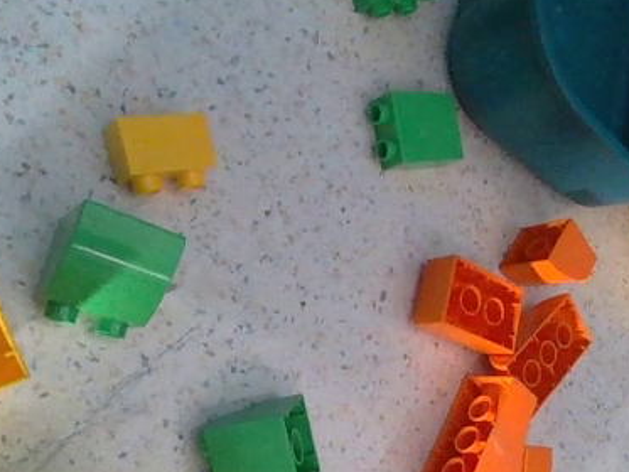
Teleop here, how wide is the green brick @ [112, 262] so I can set the jaws? -> 3.5 centimeters
depth from camera for the rounded dark teal plastic bin @ [594, 31] -> 40.0 centimeters
